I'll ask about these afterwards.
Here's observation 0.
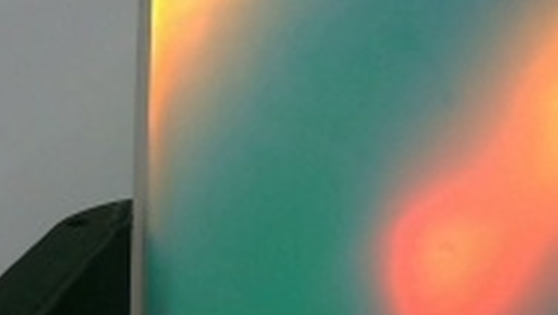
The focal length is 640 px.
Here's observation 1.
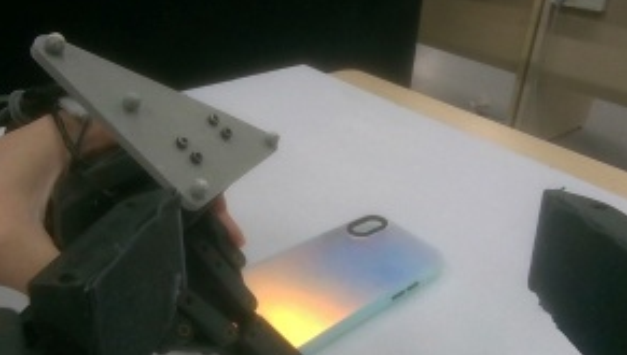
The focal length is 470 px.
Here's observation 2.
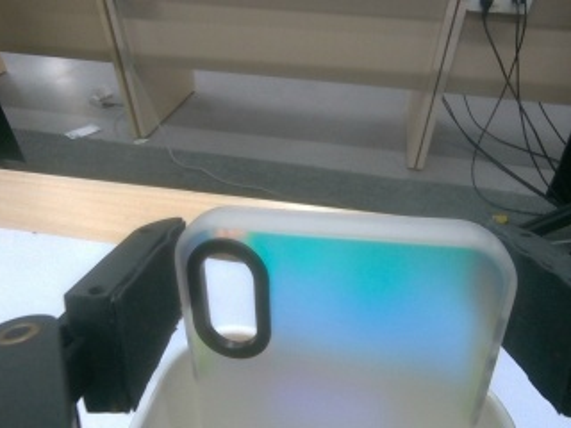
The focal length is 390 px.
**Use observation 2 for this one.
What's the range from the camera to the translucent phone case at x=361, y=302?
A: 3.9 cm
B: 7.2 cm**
B: 7.2 cm

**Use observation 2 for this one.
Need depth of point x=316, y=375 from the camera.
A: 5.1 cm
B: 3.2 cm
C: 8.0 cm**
C: 8.0 cm

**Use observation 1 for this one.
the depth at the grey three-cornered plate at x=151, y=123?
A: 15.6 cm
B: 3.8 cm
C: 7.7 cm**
A: 15.6 cm

